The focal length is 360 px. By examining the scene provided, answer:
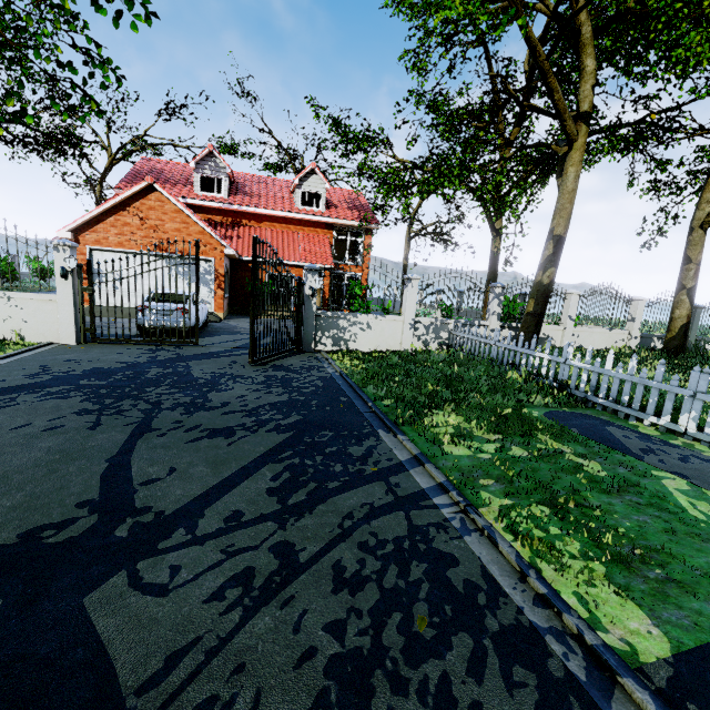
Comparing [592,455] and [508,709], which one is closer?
[508,709]

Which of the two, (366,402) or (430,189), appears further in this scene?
(430,189)

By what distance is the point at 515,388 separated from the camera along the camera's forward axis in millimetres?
7879

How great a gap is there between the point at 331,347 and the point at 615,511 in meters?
8.70

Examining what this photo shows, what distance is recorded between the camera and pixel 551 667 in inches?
79.2

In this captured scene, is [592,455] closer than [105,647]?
No

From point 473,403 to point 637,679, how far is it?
4.62 m

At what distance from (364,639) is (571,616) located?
4.47 feet

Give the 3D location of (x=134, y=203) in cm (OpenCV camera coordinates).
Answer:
(-960, -660, 1547)

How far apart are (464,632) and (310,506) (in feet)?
5.15

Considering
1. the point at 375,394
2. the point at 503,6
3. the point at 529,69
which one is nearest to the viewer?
the point at 375,394

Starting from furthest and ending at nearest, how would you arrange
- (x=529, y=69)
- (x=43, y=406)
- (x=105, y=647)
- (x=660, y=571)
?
1. (x=529, y=69)
2. (x=43, y=406)
3. (x=660, y=571)
4. (x=105, y=647)

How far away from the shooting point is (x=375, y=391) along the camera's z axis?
710 cm

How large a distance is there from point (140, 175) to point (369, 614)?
2621 centimetres

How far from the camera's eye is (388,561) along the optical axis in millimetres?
2668

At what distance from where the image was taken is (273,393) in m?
6.50

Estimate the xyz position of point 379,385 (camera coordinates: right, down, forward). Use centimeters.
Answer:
(53, 65, 752)

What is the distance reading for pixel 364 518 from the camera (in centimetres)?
315

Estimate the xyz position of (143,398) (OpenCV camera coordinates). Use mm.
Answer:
(-3363, 697, 5648)

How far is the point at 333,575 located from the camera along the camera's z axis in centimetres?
250

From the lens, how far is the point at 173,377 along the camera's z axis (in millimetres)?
6934

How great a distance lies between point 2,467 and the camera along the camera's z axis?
3.46 m

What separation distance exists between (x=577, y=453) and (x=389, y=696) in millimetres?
4026
